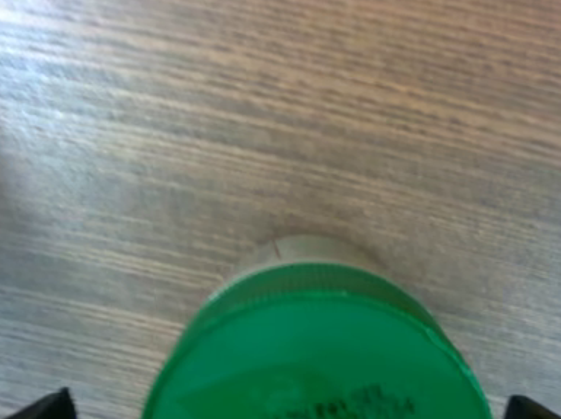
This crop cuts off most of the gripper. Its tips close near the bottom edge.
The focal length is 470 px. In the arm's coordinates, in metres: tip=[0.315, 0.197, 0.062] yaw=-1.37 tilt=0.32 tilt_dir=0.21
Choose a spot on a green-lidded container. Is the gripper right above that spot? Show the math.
Green-lidded container: pixel (315, 364)
Going straight down, the gripper lands at: (287, 418)
Gap right in the picture ≈ 0.004 m
Gap up in the picture ≈ 0.015 m
Picture right, in the arm's axes = (cos(yaw), sin(yaw)) = (cos(-1.37), sin(-1.37)) = (0.199, -0.980)
Picture up, in the arm's axes = (-sin(yaw), cos(yaw)) = (0.980, 0.199)
Move = gap right · picture right + gap up · picture up = 0.004 · (0.199, -0.980) + 0.015 · (0.980, 0.199) = (0.015, -0.001) m
Goal = tip + move = (0.315, 0.197) + (0.015, -0.001) = (0.330, 0.196) m
Distance to move = √(0.015² + (-0.001)²) = 0.015 m
Lined up (within 0.02 m)? 0.015 < 0.02, so yes
